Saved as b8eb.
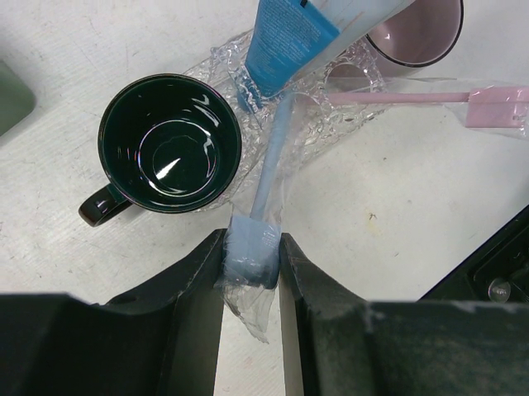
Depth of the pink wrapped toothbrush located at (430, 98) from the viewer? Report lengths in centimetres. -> 19.8 centimeters.
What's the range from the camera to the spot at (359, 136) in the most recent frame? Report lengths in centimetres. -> 32.7 centimeters.
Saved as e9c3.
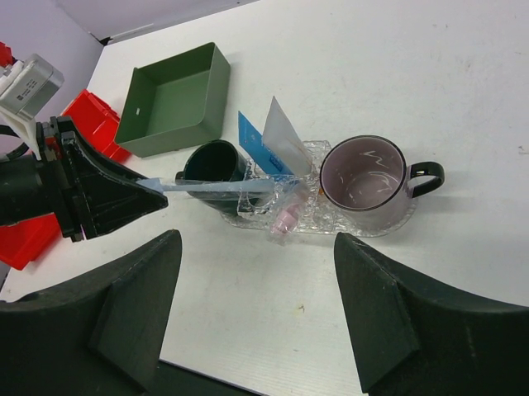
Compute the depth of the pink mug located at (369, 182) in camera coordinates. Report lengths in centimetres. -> 41.0 centimeters.
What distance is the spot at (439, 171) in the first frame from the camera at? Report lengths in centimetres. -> 34.7 centimeters.
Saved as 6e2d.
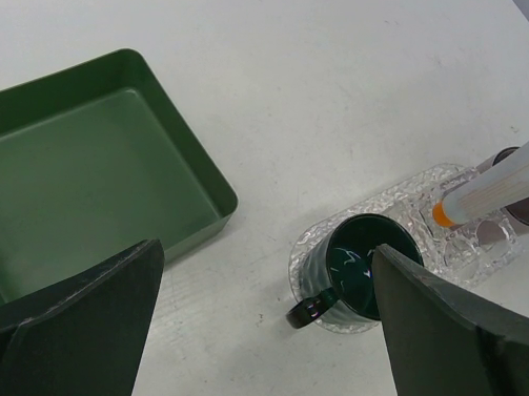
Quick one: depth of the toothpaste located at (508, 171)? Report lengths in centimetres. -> 32.4 centimeters.
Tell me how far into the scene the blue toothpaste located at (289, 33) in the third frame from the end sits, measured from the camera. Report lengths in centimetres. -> 17.2 centimeters.
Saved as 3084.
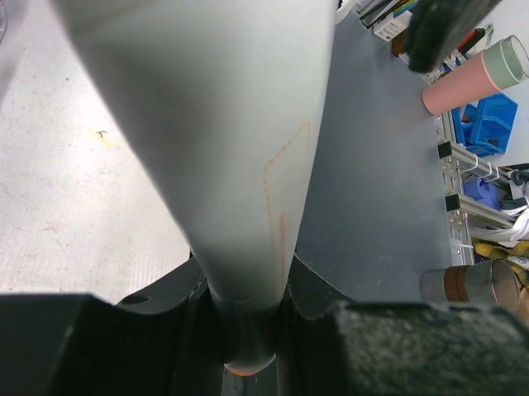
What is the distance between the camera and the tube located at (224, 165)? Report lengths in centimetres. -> 5.9 centimeters.
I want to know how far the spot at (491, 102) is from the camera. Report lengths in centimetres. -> 199.9 centimeters.
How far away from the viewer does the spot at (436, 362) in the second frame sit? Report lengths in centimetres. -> 6.4 centimeters.
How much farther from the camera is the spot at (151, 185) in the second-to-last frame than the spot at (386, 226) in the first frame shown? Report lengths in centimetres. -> 6.4 centimeters.
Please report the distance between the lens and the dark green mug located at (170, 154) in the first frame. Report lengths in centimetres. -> 27.9 centimeters.
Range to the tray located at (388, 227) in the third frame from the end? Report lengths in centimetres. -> 38.5 centimeters.
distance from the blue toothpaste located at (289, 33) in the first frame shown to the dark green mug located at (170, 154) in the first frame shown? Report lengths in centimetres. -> 15.1 centimeters.
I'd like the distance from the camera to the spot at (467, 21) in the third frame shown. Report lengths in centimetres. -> 61.6 centimeters.
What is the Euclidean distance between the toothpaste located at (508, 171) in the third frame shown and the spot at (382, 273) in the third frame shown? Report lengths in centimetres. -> 24.9 centimeters.
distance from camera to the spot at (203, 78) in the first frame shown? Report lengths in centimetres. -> 29.2 centimeters.
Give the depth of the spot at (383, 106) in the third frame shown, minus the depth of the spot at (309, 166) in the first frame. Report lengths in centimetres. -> 19.4 centimeters.
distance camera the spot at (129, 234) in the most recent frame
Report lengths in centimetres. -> 30.9 centimeters.
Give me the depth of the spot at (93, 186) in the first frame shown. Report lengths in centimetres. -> 27.7 centimeters.
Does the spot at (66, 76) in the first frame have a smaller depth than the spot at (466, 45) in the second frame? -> Yes.
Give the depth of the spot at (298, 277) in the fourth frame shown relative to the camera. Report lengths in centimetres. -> 9.0 centimeters.
